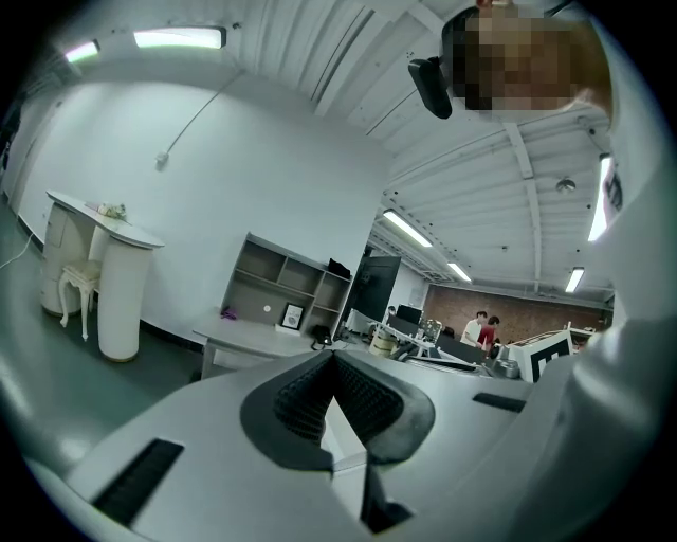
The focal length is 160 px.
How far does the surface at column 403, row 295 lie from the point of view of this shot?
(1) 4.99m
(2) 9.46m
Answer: (1)
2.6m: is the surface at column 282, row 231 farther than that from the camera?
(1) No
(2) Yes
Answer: (1)
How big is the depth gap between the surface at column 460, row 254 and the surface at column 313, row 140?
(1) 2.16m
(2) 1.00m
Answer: (1)
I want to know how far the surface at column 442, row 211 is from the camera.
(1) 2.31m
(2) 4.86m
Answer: (1)
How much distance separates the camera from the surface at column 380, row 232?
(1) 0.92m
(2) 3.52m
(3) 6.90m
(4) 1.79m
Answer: (2)
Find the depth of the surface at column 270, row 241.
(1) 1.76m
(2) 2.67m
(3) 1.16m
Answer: (3)
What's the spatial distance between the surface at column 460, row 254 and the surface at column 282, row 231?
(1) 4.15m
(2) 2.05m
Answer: (1)
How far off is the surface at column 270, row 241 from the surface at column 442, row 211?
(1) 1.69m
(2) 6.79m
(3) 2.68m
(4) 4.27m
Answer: (3)
